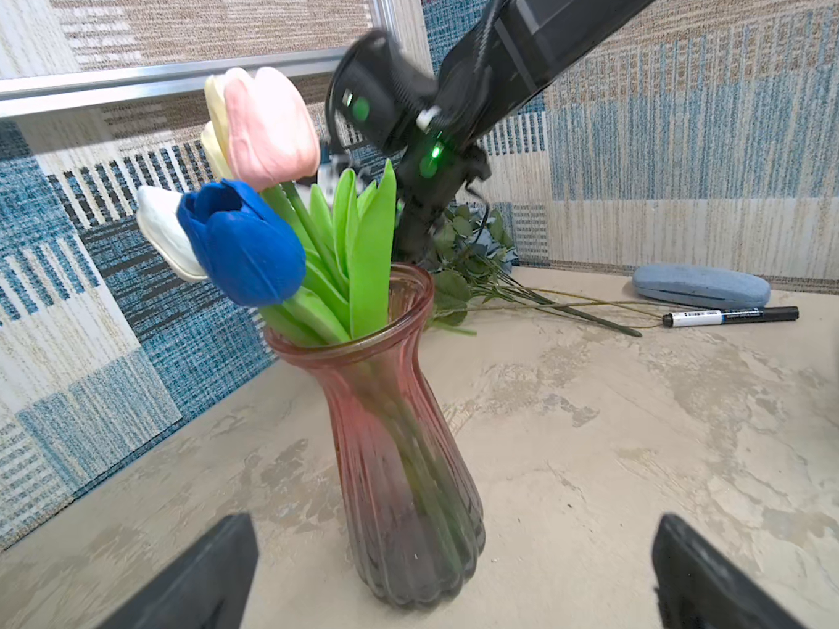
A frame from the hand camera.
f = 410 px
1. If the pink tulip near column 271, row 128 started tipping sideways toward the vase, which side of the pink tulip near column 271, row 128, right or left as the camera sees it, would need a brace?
right
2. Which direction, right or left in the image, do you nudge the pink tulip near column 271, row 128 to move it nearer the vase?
right
